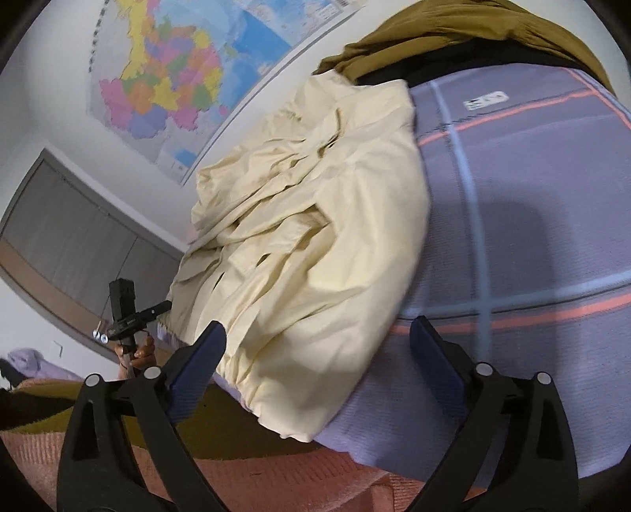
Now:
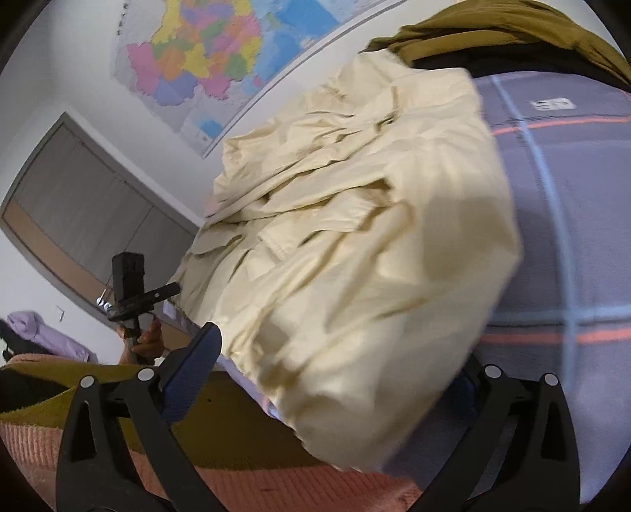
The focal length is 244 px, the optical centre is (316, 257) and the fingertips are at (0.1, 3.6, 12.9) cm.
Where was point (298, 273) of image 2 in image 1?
[254, 290]
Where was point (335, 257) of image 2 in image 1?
[281, 273]
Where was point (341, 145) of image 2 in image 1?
[293, 170]
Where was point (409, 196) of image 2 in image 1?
[333, 218]
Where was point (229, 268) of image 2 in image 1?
[208, 291]
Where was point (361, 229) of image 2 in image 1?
[300, 249]
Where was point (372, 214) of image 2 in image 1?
[307, 235]
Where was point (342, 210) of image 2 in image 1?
[284, 235]
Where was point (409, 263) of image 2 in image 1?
[332, 273]
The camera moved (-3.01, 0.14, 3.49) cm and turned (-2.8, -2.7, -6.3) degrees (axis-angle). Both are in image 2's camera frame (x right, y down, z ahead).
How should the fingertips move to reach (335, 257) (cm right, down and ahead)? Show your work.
Match in image 1: (281, 273)
Lens distortion: small
Without the rotation = (281, 273) rotated by (2.8, 2.7, 6.3) degrees = (292, 258)
Shift in x = 292 - 335 = -43 px
Pixels from centre = 292 - 316 = -24 px
Depth = (focal length * move right - pixels from centre * move ahead) / shift = (244 * (-3.01) - (-24) * 3.49) / (-43) = (-734.44 - (-83.76)) / (-43) = -650.68 / (-43) = 15.1 cm
Right of the camera = (x - centre x) * depth / focal length = (335 - 316) * 15.1 / 244 = 1.2 cm
Down from the camera = (y - centre y) * depth / focal length = (257 - 257) * 15.1 / 244 = 0.0 cm
From the fingertips = (right, down, depth) - fingertips = (1.2, 0.0, 15.1) - (0.1, 3.6, 12.9) = (1.1, -3.6, 2.2) cm
Between the fingers? no
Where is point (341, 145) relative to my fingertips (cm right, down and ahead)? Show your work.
Match in image 1: (293, 170)
Lens distortion: too large to triangulate
Depth ≈ 24.8 cm
Right of the camera ≈ 2.8 cm
Down from the camera ≈ -12.4 cm
From the fingertips = (right, down, depth) - fingertips = (2.8, -12.4, 24.8) - (0.1, 3.6, 12.9) = (2.7, -16.0, 11.9) cm
Between the fingers? no
